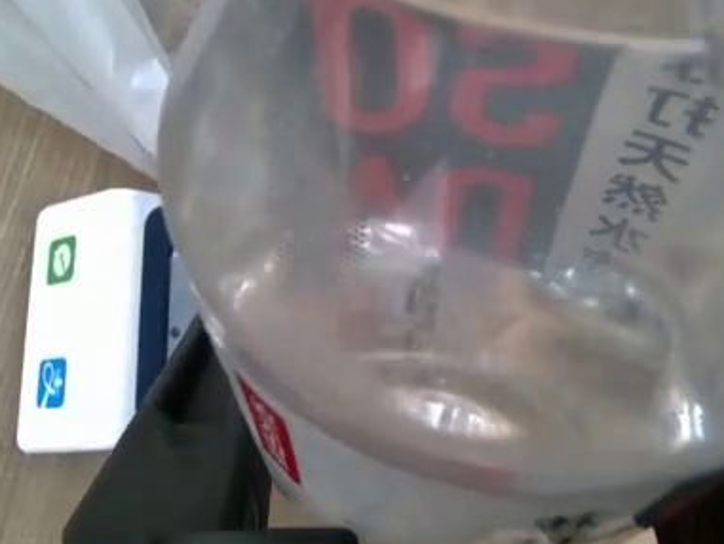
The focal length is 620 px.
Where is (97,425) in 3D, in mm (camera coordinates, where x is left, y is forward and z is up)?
(90, 214, -52)

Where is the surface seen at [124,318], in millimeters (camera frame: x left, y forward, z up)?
(84, 222, -16)

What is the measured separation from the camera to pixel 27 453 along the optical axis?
0.24 m

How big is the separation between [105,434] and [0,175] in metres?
0.11

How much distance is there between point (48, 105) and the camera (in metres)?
0.25

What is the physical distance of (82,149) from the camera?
277 millimetres

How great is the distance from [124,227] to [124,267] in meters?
0.01

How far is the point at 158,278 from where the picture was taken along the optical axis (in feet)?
0.77

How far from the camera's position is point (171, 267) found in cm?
23.8

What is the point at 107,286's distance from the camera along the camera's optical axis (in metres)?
0.23

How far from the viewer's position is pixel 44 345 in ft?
0.77

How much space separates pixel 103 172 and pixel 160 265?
0.08 meters

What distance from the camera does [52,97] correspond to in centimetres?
24.7

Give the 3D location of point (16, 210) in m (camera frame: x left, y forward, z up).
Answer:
(0.138, 0.251, 0.025)

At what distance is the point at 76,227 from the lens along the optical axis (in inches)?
9.42

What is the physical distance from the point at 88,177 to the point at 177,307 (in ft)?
0.28

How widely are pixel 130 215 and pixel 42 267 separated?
0.04 m
